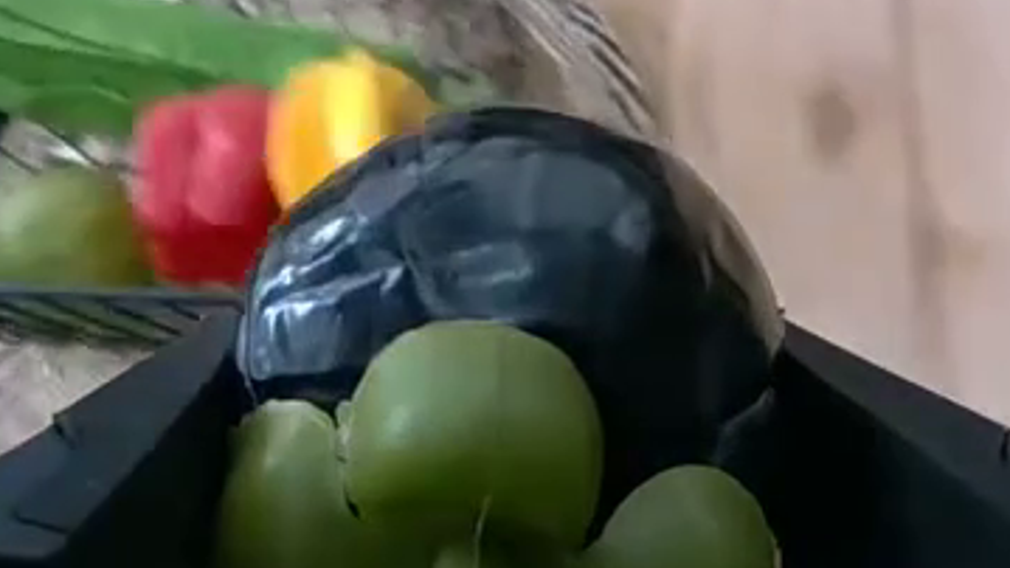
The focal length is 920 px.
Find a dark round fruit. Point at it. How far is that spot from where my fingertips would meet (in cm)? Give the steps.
Where the fingertips would meet: pixel (515, 358), depth ≈ 11.0 cm
Dark round fruit: pixel (507, 293), depth ≈ 7.9 cm
Ahead = object depth - fingertip depth = 7.9 - 11.0 = -3.1 cm
Right of the fingertips ≈ -0.3 cm
Down from the fingertips ≈ -1.1 cm
Straight-line distance = √(ahead² + right² + down²) = √((-3.1)² + (-0.3)² + (-1.1)²) = 3.3 cm
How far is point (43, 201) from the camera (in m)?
0.382
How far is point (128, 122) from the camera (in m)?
0.413
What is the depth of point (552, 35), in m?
0.446
